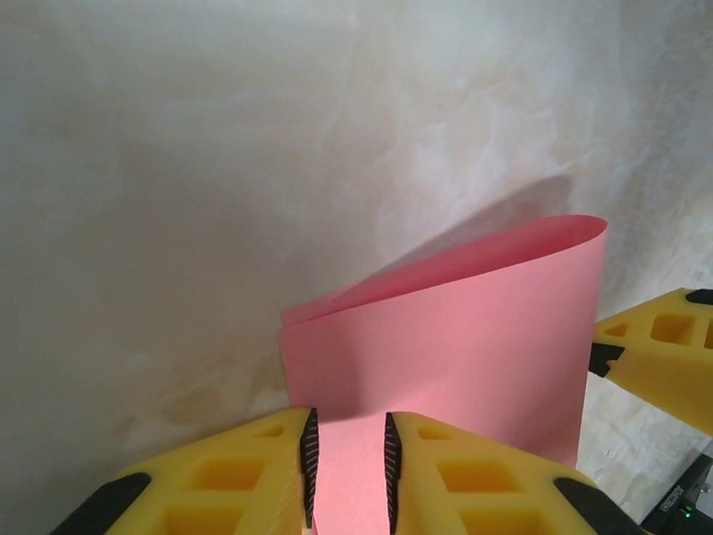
Query: What's the range from the camera to point column 677, row 65?
(A) 14.6 centimetres
(B) 28.8 centimetres
Result: (A)
Query: From where the camera is, is point column 608, row 147 the more distant one compared to point column 220, row 429?
(A) No
(B) Yes
Result: (B)
Query: Is point column 651, row 353 less than 20 centimetres out from the lens?
(A) No
(B) Yes
Result: (B)
Query: Estimate the camera's range to point column 225, row 108.
(A) 6.4 centimetres
(B) 12.3 centimetres
(C) 1.7 centimetres
(D) 3.4 centimetres
Result: (A)
Query: Say how far point column 187, row 319 is from point column 608, row 147.
(A) 31.1 centimetres
(B) 47.5 centimetres
(C) 13.3 centimetres
(D) 20.3 centimetres
Result: (C)
